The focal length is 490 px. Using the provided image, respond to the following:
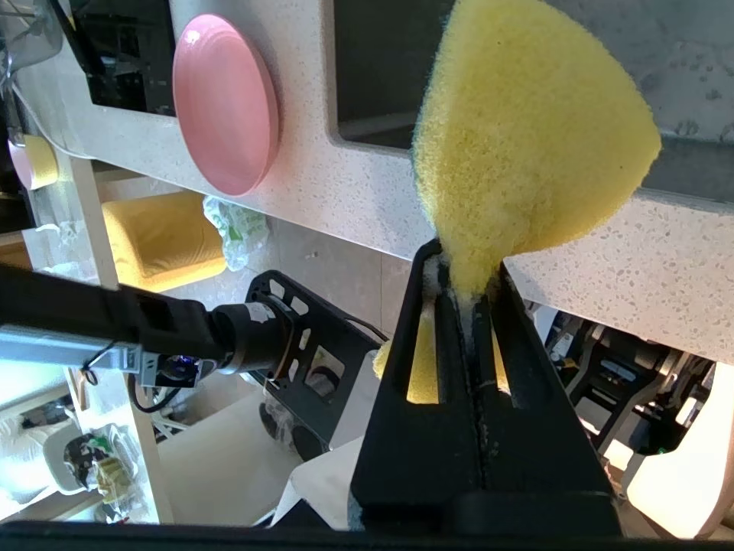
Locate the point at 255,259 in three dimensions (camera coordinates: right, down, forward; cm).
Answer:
(-50.4, -7.6, 232.1)

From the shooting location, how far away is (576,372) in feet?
3.442

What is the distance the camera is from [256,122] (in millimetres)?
574

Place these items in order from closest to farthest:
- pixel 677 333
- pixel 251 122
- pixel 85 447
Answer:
pixel 677 333 < pixel 251 122 < pixel 85 447

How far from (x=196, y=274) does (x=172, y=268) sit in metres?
0.123

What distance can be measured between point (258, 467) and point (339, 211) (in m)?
1.708

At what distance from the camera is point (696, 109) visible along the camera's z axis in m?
0.438

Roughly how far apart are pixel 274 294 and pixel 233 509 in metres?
1.426

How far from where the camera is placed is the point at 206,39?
587mm

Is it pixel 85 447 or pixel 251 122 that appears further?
pixel 85 447

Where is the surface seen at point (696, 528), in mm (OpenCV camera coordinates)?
(690, 530, 965)

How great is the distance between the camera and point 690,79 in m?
0.436

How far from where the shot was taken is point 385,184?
0.474 m

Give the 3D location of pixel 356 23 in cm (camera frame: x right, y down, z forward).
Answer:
(-1.0, -25.7, 50.5)

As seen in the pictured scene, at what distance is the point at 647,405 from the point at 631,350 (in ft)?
0.575

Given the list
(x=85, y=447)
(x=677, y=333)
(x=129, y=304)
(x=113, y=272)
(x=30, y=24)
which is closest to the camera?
(x=677, y=333)

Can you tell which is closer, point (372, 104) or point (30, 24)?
point (372, 104)

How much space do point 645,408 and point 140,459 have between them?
1.333 metres

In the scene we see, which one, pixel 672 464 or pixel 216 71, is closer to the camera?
pixel 216 71

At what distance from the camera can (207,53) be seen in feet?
1.955

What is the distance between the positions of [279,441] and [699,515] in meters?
1.521

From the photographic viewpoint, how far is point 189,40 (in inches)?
23.70

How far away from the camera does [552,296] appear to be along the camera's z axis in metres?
0.382
